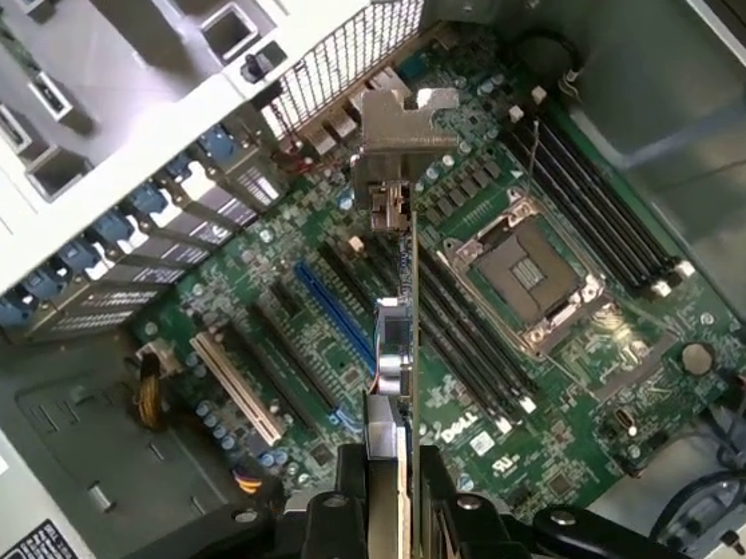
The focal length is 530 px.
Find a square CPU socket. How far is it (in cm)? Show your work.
Position in the image: (528, 273)
Edge pixels: (502, 241), (558, 307)
Apparent size = √((558 - 502)² + (307 - 241)²) = 87 px
Real size ≈ 5.7 cm
Distance from the camera = focal length · real size / apparent size = 530 · 5.7 / 87 = 34.7 cm
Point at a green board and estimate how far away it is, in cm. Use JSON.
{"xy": [564, 456], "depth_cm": 33.9}
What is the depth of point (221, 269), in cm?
36.0
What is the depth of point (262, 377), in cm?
35.2
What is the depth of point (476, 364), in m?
0.343
